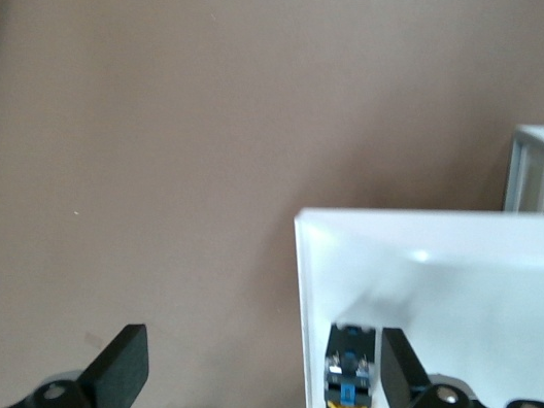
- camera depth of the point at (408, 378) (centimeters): 11.5
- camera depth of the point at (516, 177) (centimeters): 38.7
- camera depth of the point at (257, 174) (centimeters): 47.3
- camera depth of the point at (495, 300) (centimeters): 20.8
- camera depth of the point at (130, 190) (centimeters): 52.7
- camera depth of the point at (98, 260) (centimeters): 58.3
